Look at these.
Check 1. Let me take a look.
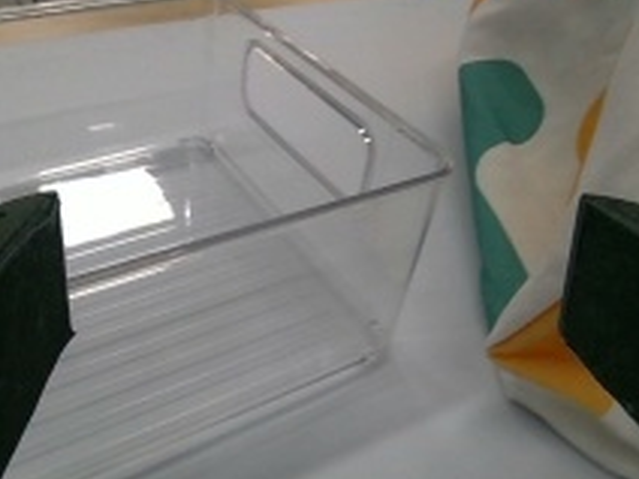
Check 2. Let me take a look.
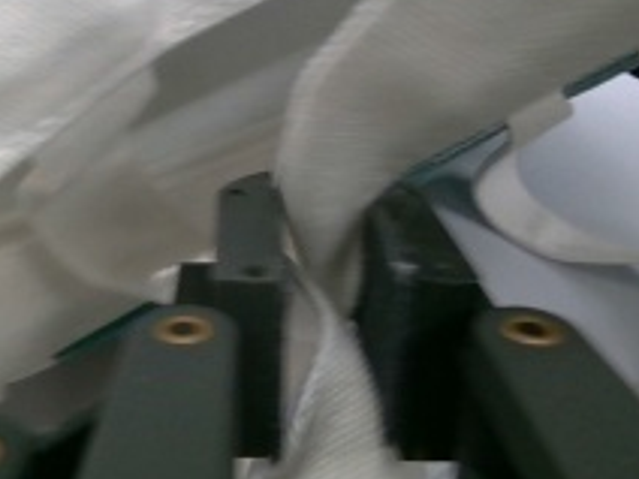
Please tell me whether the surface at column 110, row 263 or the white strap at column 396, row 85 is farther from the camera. the surface at column 110, row 263
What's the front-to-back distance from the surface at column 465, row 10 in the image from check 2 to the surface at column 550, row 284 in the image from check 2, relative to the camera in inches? 5.0in
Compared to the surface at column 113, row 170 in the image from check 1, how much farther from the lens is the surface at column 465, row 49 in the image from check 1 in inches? 2.0in
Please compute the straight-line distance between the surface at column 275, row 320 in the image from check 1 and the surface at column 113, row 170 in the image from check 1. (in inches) 4.6in
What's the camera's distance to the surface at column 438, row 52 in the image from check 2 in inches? 3.5in
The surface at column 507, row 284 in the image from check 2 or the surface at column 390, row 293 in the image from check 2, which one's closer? the surface at column 390, row 293 in the image from check 2
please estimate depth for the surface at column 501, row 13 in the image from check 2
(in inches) 3.4in
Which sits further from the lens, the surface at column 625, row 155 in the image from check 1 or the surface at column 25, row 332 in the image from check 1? the surface at column 625, row 155 in the image from check 1
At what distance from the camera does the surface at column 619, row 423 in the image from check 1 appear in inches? 7.8in
